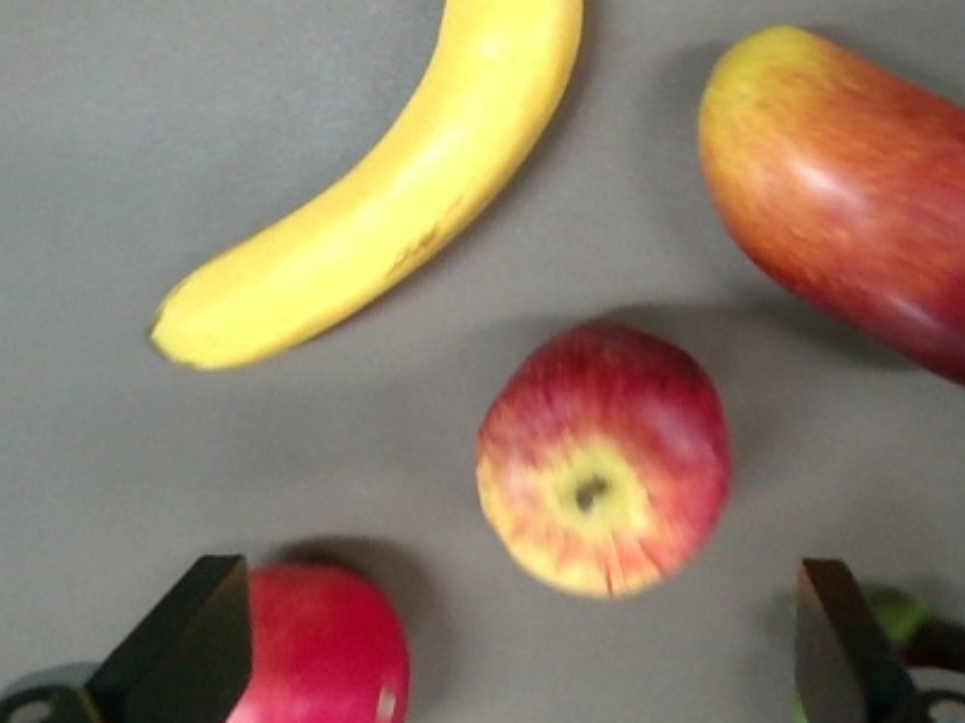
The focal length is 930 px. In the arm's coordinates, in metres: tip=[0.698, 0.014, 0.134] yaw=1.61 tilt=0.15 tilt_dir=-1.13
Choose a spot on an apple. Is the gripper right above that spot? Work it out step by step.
Apple: at (603, 459)
Where the gripper would land: (581, 457)
Error right in the picture ≈ 0.006 m
Error up in the picture ≈ 0.000 m
Picture right, in the arm's axes = (cos(yaw), sin(yaw)) = (cos(1.61), sin(1.61)) = (-0.039, 0.999)
Picture up, in the arm's axes = (-sin(yaw), cos(yaw)) = (-0.999, -0.039)
Move = error right × picture right + error up × picture up = 0.006 × (-0.039, 0.999) + 0.000 × (-0.999, -0.039) = (0.000, 0.006) m
Target = tip + move = (0.698, 0.014) + (0.000, 0.006) = (0.698, 0.020) m
Distance to move = √(0.000² + 0.006²) = 0.006 m
Lined up (within 0.02 m)? 0.006 < 0.02, so yes
